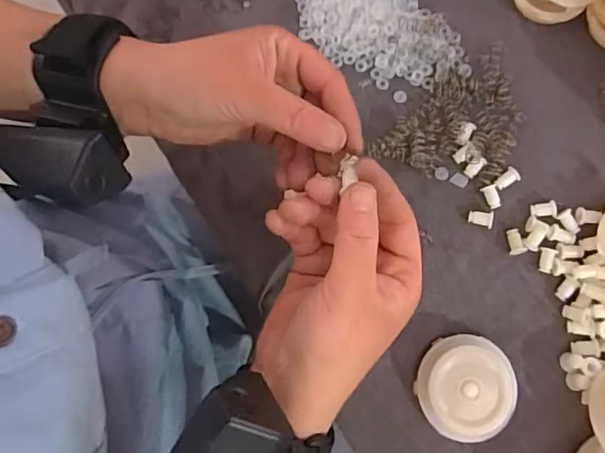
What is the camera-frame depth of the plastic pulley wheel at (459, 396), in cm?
30.8
